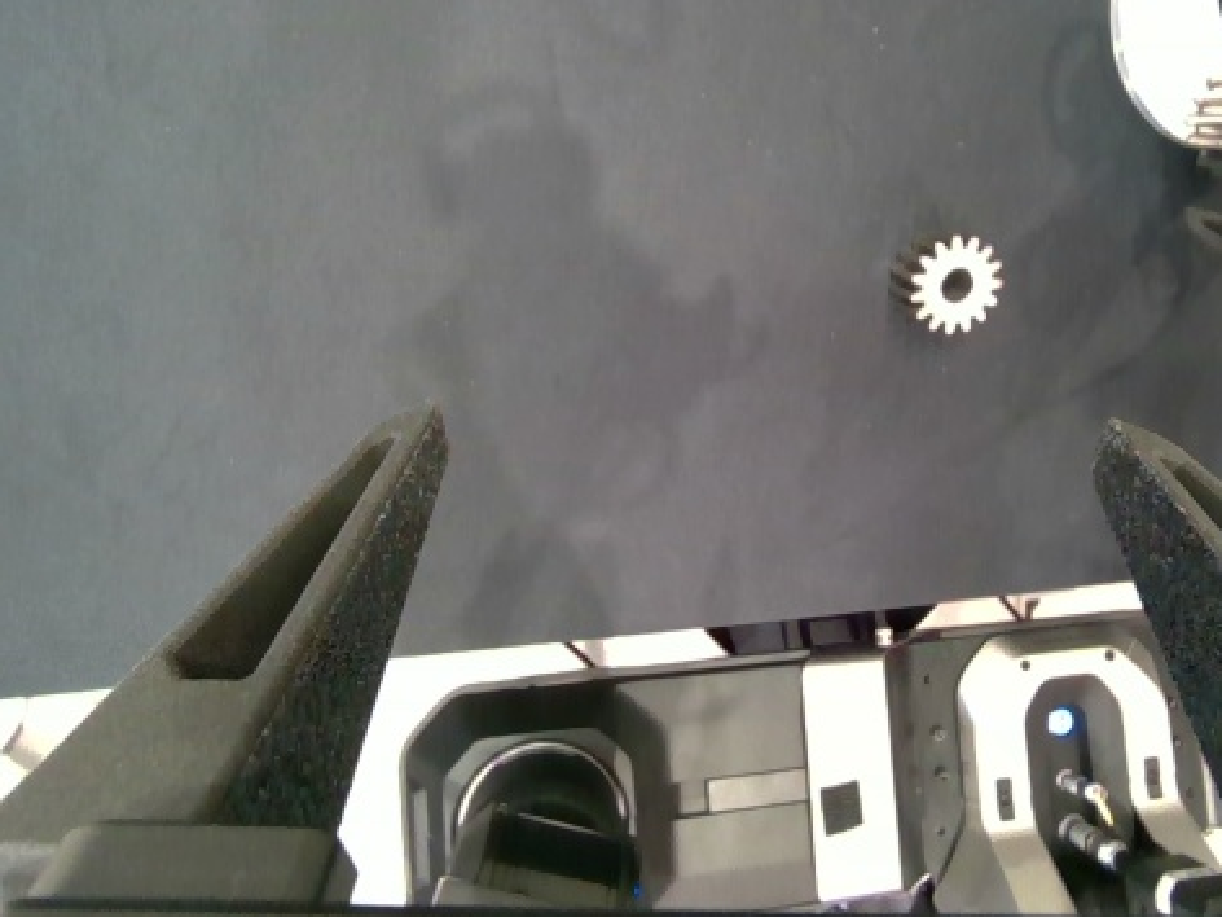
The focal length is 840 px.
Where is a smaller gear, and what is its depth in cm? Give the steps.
Pixel: (946, 283)
Opposite edges: (916, 316), (986, 246)
Size in the image = √((986 − 916)² + (316 − 246)²) = 99 px
True size ≈ 4.1 cm
Distance from the camera = focal length × true size / size in the image = 840 × 4.1 / 99 = 34.8 cm
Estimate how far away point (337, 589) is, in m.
0.09
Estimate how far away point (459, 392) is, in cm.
36.4
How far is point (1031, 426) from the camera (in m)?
0.42
